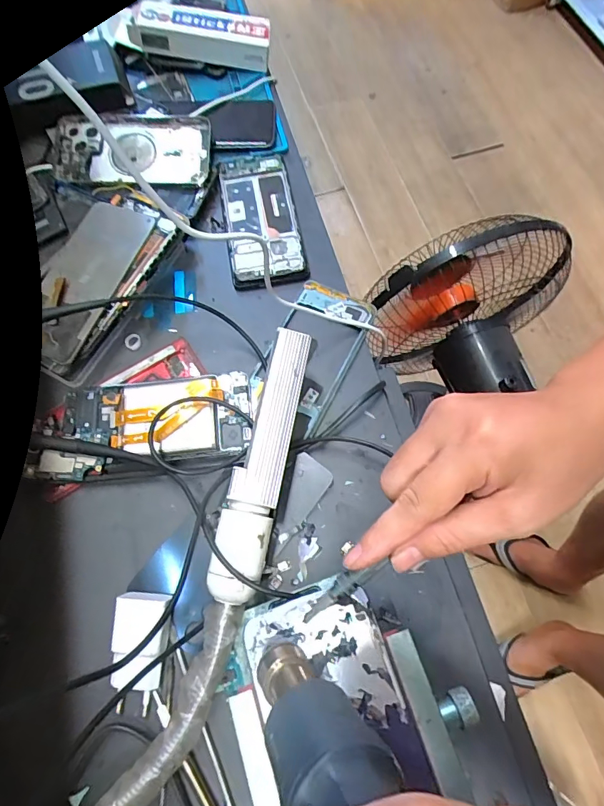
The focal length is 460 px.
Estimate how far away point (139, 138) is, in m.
0.478
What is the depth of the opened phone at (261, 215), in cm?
46.5
